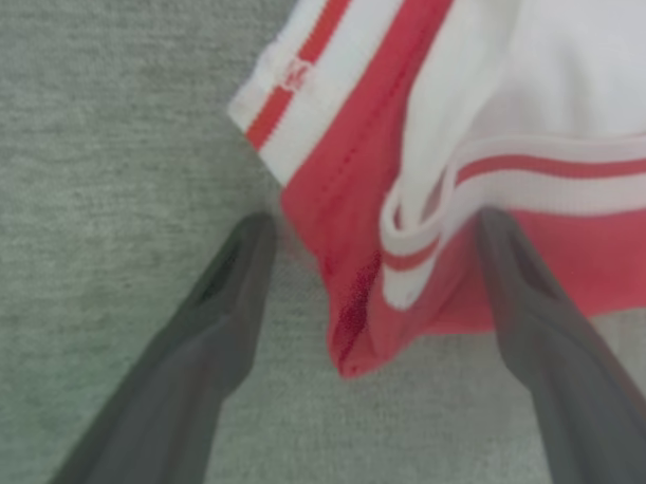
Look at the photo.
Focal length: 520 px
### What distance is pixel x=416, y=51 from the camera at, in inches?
It's roughly 3.4in from the lens.

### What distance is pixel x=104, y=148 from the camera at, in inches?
It's roughly 3.6in from the lens.

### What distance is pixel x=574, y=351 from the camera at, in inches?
It's roughly 2.7in from the lens.

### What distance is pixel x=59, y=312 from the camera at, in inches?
It's roughly 3.9in from the lens.

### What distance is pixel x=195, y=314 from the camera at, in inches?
It's roughly 3.2in from the lens.

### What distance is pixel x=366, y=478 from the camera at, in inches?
It's roughly 4.7in from the lens.

